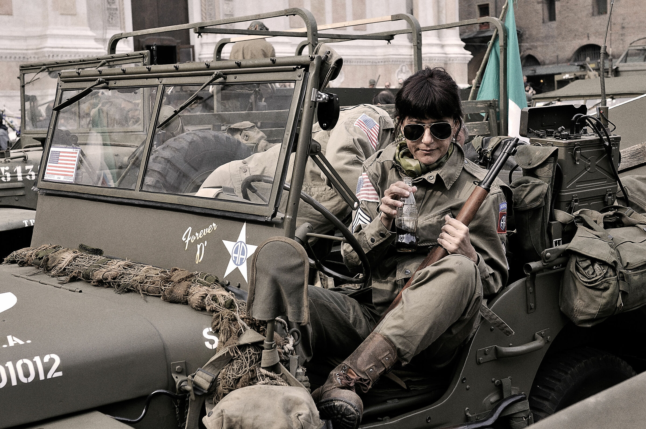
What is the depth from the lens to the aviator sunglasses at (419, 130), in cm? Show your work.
Edges: (403, 132), (451, 130)
Physical size parallel to the image plane ≈ 14.1 cm
Size in the image = √((451 − 403)² + (132 − 130)²) = 48 px
Focal length ≈ 970 px
Depth = focal length × physical size / size in the image = 970 × 14.1 / 48 = 284.9 cm
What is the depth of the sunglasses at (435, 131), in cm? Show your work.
Edges: (403, 132), (451, 130)
Physical size parallel to the image plane ≈ 14.0 cm
Size in the image = √((451 − 403)² + (132 − 130)²) = 48 px
Depth = focal length × physical size / size in the image = 970 × 14.0 / 48 = 282.9 cm
